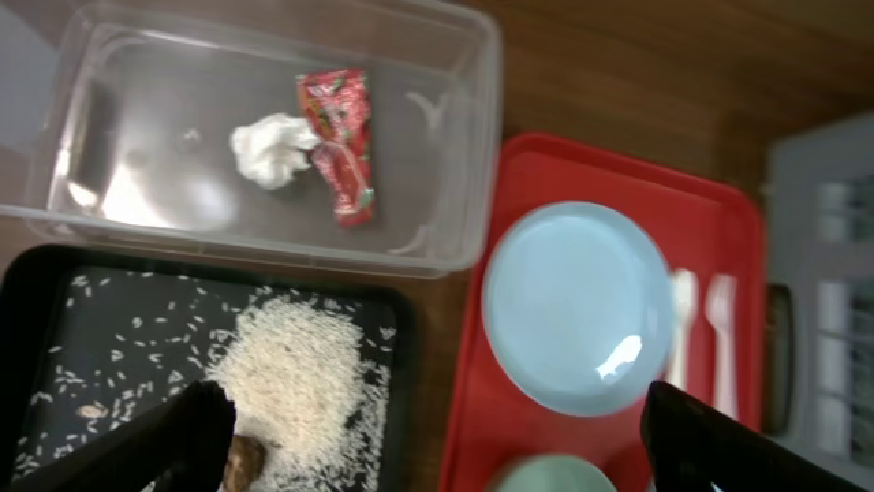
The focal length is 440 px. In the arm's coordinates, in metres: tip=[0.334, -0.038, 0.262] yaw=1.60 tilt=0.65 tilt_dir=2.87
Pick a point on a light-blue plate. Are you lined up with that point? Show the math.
Light-blue plate: pixel (578, 305)
Spot straight below the gripper: (363, 341)
Offset right in the picture ≈ 0.190 m
Offset up in the picture ≈ 0.030 m
Picture right, in the arm's axes = (cos(yaw), sin(yaw)) = (cos(1.60), sin(1.60)) = (-0.029, 1.000)
Picture up, in the arm's axes = (-sin(yaw), cos(yaw)) = (-1.000, -0.029)
Move = offset right × picture right + offset up × picture up = 0.190 × (-0.029, 1.000) + 0.030 × (-1.000, -0.029) = (-0.036, 0.189) m
New position = tip + move = (0.334, -0.038) + (-0.036, 0.189) = (0.298, 0.151) m
Length of the move = √((-0.036)² + 0.189²) = 0.192 m
Lined up (within 0.02 m)? 0.192 ≥ 0.02, so no
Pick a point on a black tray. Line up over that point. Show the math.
Black tray: pixel (49, 309)
Spot straight below the gripper: (363, 341)
Offset right in the picture ≈ -0.220 m
Offset up in the picture ≈ 0.021 m
Picture right, in the arm's axes = (cos(yaw), sin(yaw)) = (cos(1.60), sin(1.60)) = (-0.029, 1.000)
Picture up, in the arm's axes = (-sin(yaw), cos(yaw)) = (-1.000, -0.029)
Move = offset right × picture right + offset up × picture up = -0.220 × (-0.029, 1.000) + 0.021 × (-1.000, -0.029) = (-0.015, -0.221) m
New position = tip + move = (0.334, -0.038) + (-0.015, -0.221) = (0.319, -0.259) m
Length of the move = √((-0.015)² + (-0.221)²) = 0.222 m
Lined up already (within 0.02 m)? 0.222 ≥ 0.02, so no
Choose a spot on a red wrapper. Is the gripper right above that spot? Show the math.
Red wrapper: pixel (332, 93)
Spot straight below the gripper: (363, 341)
Offset right in the picture ≈ -0.033 m
Offset up in the picture ≈ 0.200 m
Picture right, in the arm's axes = (cos(yaw), sin(yaw)) = (cos(1.60), sin(1.60)) = (-0.029, 1.000)
Picture up, in the arm's axes = (-sin(yaw), cos(yaw)) = (-1.000, -0.029)
Move = offset right × picture right + offset up × picture up = -0.033 × (-0.029, 1.000) + 0.200 × (-1.000, -0.029) = (-0.199, -0.039) m
New position = tip + move = (0.334, -0.038) + (-0.199, -0.039) = (0.135, -0.077) m
Length of the move = √((-0.199)² + (-0.039)²) = 0.203 m
Lined up (within 0.02 m)? 0.203 ≥ 0.02, so no
